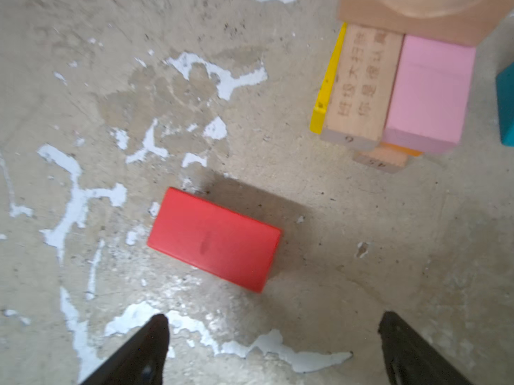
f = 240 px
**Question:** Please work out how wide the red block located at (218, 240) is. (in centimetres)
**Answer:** approx. 2.9 centimetres

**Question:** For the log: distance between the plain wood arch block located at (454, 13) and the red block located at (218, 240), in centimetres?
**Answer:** approx. 12.8 centimetres

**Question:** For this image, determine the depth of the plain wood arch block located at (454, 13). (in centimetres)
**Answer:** approx. 8.7 centimetres

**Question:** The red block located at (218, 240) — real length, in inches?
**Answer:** approx. 2.4 inches

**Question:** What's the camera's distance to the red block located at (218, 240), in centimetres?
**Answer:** approx. 11.5 centimetres

